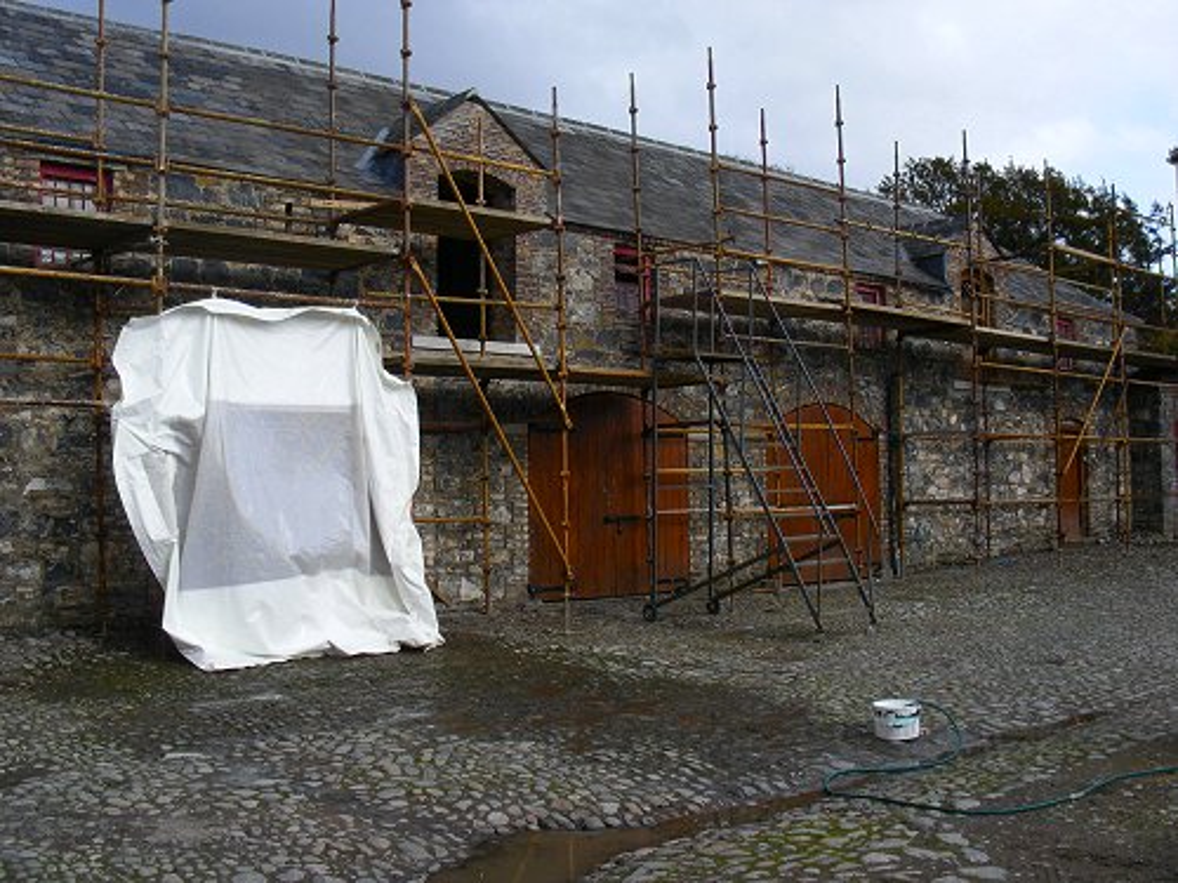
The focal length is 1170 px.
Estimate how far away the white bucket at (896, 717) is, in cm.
662.5
